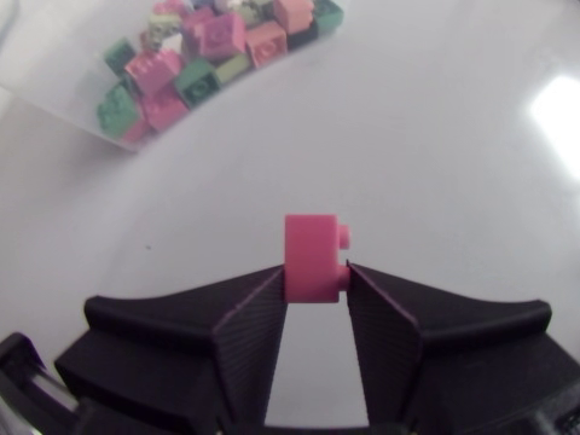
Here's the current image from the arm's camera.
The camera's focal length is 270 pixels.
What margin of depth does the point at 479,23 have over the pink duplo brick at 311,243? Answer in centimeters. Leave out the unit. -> 11.3
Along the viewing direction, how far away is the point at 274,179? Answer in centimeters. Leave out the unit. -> 19.5
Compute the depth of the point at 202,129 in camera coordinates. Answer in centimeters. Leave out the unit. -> 20.9
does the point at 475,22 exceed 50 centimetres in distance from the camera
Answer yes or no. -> no
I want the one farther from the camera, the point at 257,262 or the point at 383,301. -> point at 257,262
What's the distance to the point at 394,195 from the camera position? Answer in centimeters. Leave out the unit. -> 18.4
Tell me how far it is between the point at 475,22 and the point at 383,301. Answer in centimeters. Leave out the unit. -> 35.2
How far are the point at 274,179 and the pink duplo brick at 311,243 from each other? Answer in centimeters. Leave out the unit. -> 10.7
